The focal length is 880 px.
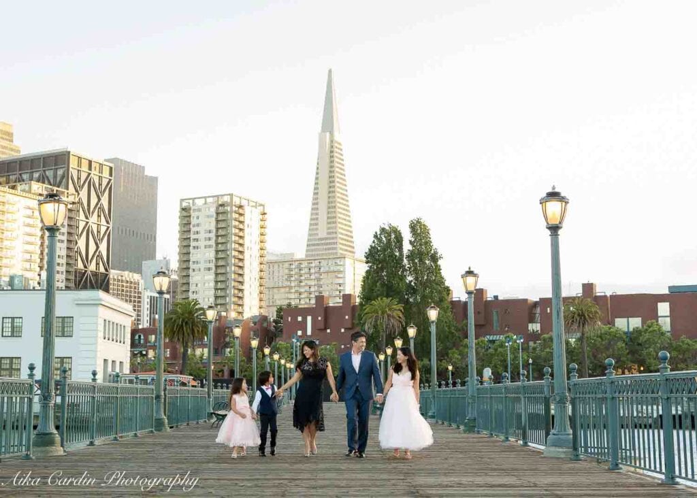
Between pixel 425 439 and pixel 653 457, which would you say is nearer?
pixel 653 457

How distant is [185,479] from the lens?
11039mm

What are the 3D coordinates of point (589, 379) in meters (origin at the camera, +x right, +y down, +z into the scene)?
(3.83, 2.07, 14.08)

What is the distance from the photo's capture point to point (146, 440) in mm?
20266

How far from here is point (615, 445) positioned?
12.4 m

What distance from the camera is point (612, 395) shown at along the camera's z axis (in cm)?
1244

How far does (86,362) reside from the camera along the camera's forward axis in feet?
193

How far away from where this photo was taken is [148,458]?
14.7 meters

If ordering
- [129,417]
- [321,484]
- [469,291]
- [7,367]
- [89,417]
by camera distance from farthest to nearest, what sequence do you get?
[7,367] → [469,291] → [129,417] → [89,417] → [321,484]

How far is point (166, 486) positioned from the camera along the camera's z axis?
10.2 metres

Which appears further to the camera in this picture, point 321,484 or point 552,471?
point 552,471

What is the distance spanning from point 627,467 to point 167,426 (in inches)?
630

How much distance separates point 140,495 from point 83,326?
5323 cm

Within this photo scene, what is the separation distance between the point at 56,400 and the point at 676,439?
44.9 feet

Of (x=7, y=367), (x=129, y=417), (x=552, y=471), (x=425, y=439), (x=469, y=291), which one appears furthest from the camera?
(x=7, y=367)

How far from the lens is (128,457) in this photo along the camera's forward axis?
1484 centimetres

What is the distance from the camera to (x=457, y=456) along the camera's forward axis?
15.4 meters

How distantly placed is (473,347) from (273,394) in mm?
10924

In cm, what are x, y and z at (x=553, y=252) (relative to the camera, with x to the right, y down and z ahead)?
(372, 7, 1603)

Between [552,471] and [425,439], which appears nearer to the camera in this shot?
[552,471]

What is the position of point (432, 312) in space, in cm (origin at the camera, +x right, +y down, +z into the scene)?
(336, 255, 3538)

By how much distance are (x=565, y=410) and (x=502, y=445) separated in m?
3.88

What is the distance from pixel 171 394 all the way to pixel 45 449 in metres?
12.9
